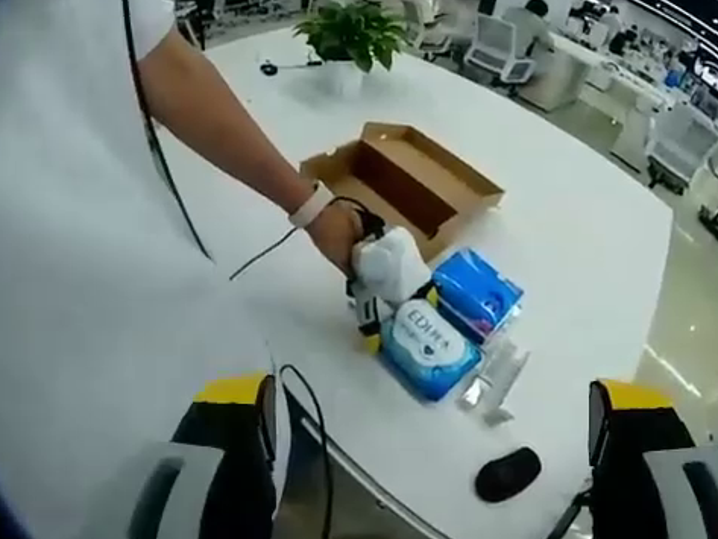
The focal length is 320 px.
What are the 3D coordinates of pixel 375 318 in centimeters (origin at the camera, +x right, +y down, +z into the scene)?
(2.0, 6.2, 40.6)

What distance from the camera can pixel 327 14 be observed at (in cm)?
77.8

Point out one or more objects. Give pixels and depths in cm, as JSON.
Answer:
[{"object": "open shoe box", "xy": [407, 181], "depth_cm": 59.7}]

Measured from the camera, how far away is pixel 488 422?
406 mm

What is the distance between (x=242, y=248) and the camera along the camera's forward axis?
0.595 meters

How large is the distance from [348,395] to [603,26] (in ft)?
19.961

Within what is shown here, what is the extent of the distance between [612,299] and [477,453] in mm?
437

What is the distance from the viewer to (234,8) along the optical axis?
4032mm

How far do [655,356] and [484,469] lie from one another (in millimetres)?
1737

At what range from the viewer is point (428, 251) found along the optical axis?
0.531m

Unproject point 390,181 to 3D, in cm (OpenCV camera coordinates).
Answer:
(6.3, -17.9, 63.4)

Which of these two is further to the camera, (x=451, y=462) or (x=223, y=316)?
(x=223, y=316)

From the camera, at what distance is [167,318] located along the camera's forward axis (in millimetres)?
500

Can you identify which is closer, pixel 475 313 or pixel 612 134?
pixel 475 313

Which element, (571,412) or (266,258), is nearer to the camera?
(571,412)

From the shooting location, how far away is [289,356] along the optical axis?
0.476m

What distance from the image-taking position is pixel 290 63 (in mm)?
1189

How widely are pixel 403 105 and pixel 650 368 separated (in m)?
1.861
